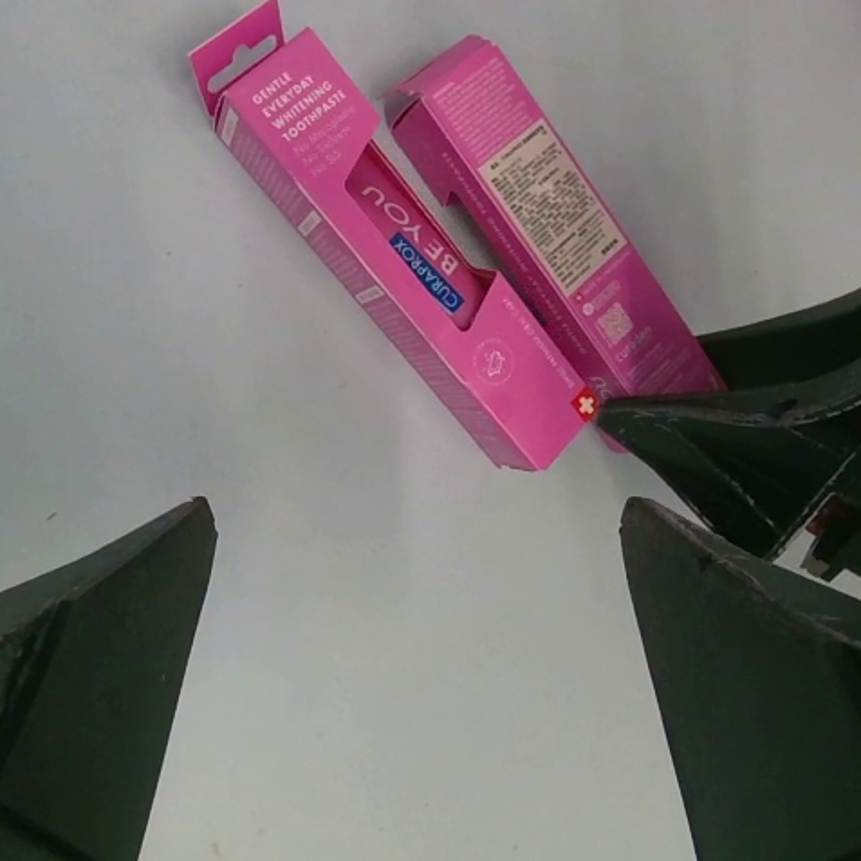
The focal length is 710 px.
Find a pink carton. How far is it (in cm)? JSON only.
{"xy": [291, 112], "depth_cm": 21.1}
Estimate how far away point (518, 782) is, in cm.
28.1
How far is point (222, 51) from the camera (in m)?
0.21
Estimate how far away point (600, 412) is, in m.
0.26
